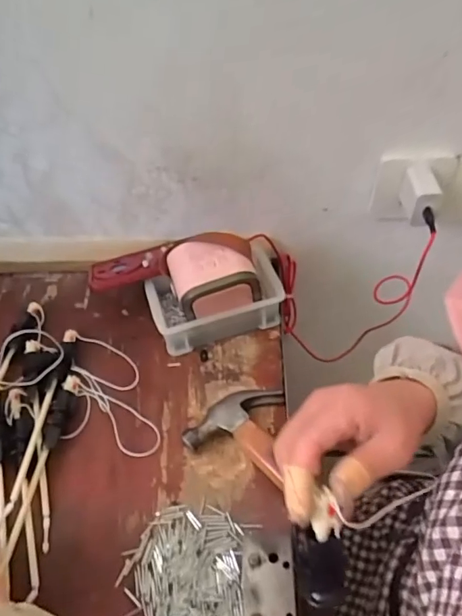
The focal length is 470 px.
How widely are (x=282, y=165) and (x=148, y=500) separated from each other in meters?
0.39

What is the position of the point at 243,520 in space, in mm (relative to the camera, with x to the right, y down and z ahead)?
(12, 197, 437)

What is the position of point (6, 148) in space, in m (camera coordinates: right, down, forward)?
(-0.252, -0.179, 0.526)

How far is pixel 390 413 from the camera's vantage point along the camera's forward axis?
303 mm

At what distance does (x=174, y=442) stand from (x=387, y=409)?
0.832 feet

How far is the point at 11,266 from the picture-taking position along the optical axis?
62.7 cm

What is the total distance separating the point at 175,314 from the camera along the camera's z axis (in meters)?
0.56

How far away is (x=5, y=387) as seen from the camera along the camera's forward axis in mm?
510

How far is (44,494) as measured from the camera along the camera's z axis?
452 mm

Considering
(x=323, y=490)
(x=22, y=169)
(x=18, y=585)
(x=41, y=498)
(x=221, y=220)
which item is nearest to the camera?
(x=323, y=490)

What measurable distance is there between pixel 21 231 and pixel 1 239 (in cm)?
3.4

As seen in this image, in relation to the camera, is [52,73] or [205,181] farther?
[205,181]

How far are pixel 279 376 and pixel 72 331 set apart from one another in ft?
0.83

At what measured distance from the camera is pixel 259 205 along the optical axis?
23.09 inches

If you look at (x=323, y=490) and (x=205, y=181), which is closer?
(x=323, y=490)

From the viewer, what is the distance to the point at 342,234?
24.41 inches

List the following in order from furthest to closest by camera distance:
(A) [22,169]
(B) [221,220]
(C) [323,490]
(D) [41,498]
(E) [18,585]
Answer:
(B) [221,220]
(A) [22,169]
(D) [41,498]
(E) [18,585]
(C) [323,490]

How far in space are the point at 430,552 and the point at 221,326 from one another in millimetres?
308

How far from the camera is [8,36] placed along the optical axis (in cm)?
42.7

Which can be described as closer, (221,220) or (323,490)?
(323,490)

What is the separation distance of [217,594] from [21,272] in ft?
1.52

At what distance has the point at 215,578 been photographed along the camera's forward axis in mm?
402

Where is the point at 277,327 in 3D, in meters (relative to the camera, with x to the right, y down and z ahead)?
(0.056, 0.023, 0.562)
